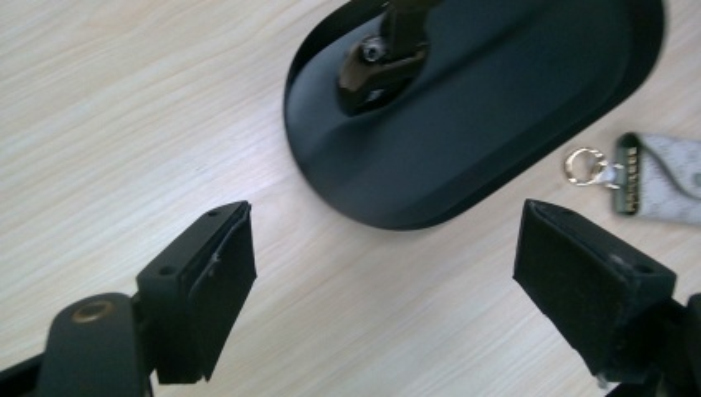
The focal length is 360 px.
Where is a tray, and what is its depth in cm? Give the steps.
Location: (498, 124)
Edges: (285, 114), (602, 114)
Size in pixels = 602 - 285 = 317 px
Actual size ~ 22.9 cm
Distance from the camera = focal length * actual size / size in pixels = 360 * 22.9 / 317 = 26.0 cm
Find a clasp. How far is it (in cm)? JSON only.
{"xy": [376, 68], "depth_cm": 16.7}
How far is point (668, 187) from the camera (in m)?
0.258
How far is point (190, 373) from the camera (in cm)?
6.8
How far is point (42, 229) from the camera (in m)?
0.225
